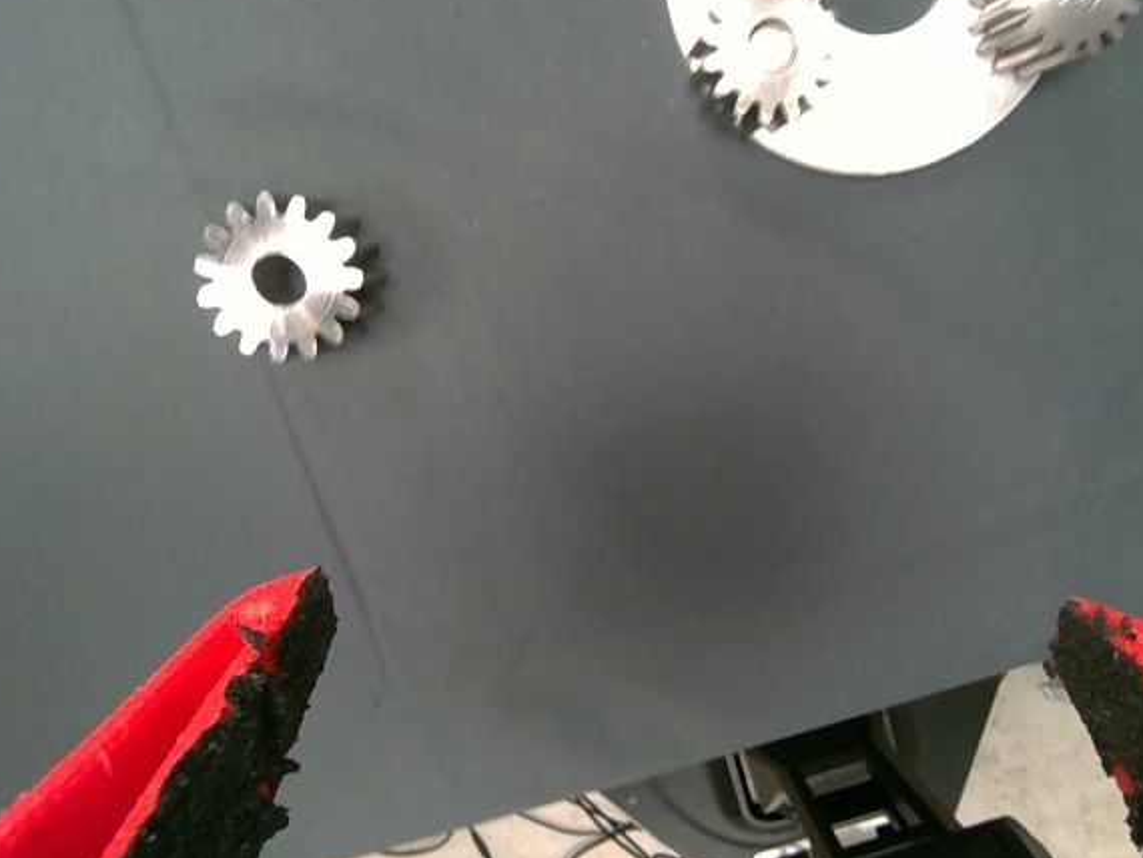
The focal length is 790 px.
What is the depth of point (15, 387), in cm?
26.7
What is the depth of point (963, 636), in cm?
32.2
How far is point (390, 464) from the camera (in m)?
0.285
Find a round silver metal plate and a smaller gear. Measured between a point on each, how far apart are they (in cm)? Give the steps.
Round silver metal plate: pixel (911, 97), depth ≈ 26.1 cm
Smaller gear: pixel (277, 269), depth ≈ 25.7 cm
Difference in the image plane ≈ 21.9 cm
Depth difference = 26.1 - 25.7 = 0.4 cm
Distance = √(difference in the image plane² + depth difference²) = √(21.9² + 0.4²) = 21.9 cm
